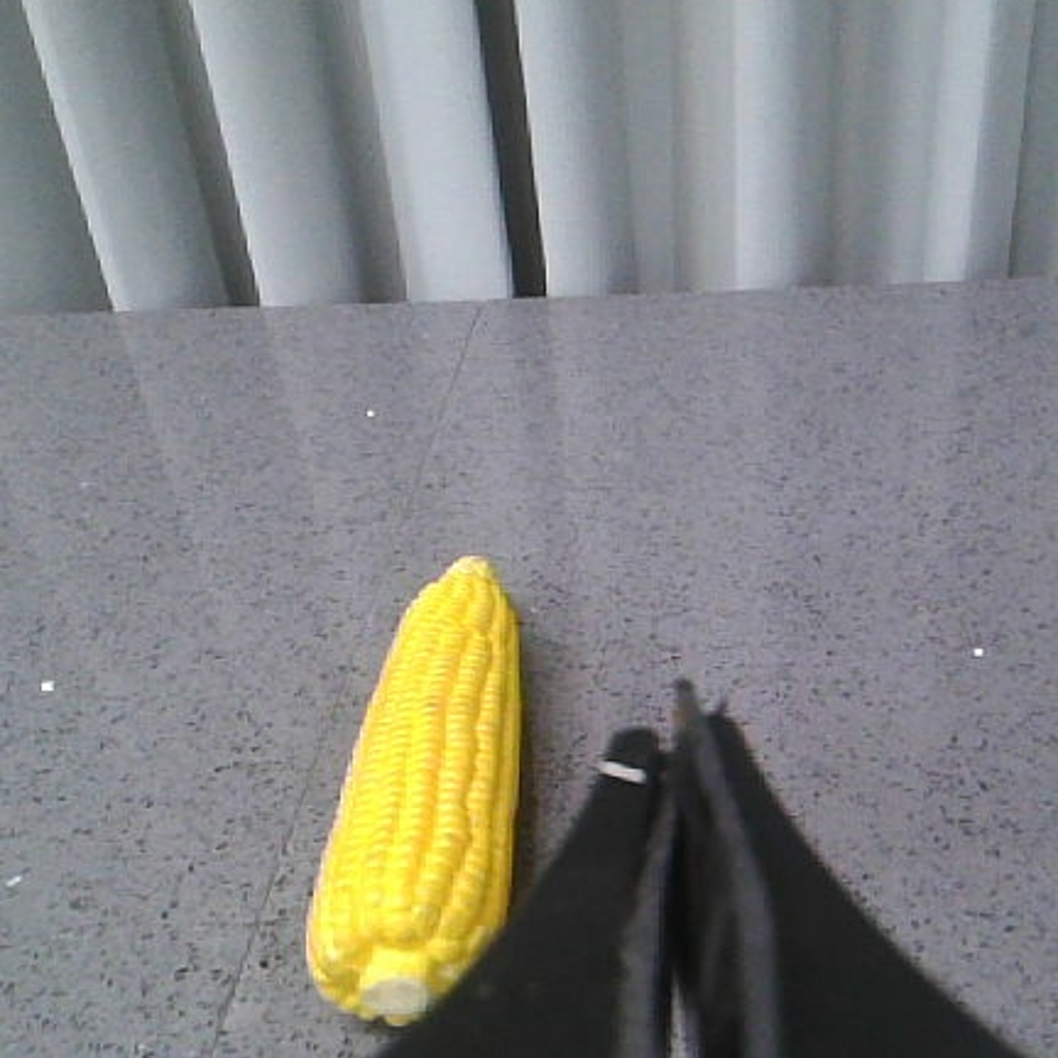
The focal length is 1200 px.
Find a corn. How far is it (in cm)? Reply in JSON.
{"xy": [417, 858], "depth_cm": 30.4}
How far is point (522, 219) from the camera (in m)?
0.72
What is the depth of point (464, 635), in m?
0.38
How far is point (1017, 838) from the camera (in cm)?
35.9
